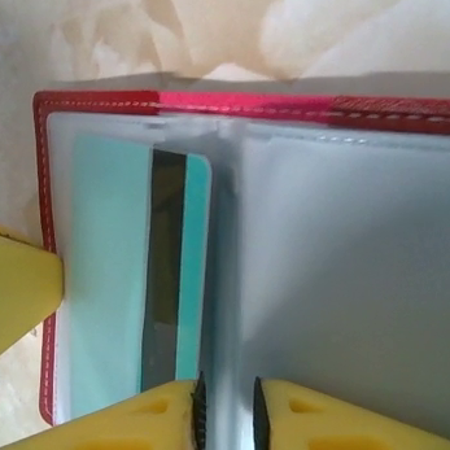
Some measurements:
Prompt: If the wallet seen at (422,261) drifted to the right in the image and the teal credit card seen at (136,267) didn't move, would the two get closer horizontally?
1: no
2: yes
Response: 1: no

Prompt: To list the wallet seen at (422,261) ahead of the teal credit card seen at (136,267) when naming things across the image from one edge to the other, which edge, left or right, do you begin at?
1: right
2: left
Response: 1: right

